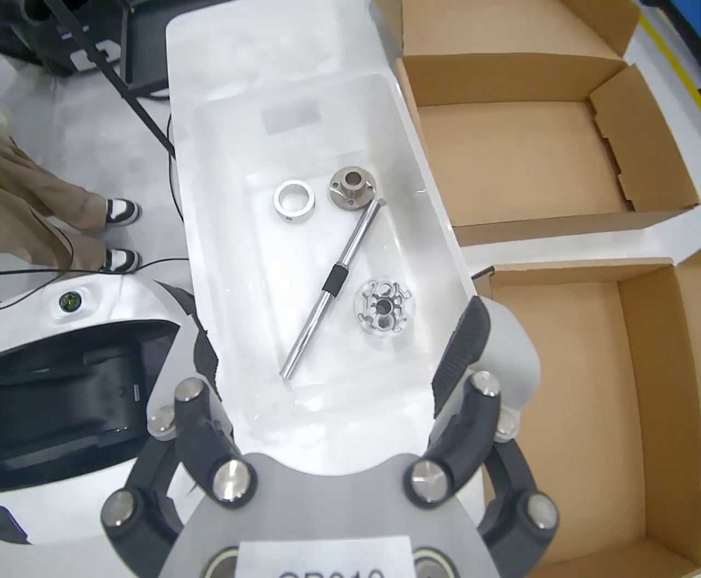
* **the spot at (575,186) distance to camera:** 33 cm
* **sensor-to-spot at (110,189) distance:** 109 cm
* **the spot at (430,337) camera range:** 29 cm
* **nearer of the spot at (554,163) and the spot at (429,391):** The spot at (429,391)
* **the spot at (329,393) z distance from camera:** 28 cm
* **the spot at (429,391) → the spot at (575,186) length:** 33 cm
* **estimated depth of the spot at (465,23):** 31 cm
